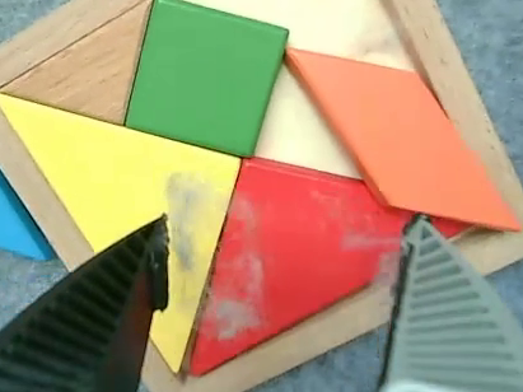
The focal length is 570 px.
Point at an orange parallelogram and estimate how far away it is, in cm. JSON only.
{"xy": [400, 144], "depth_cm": 15.1}
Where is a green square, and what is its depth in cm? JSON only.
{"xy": [206, 74], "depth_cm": 14.8}
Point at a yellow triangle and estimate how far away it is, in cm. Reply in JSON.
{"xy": [112, 182], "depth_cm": 15.7}
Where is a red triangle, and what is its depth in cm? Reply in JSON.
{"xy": [298, 252], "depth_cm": 15.8}
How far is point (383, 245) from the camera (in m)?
0.16
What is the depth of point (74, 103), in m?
0.15
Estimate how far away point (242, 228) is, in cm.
15.8
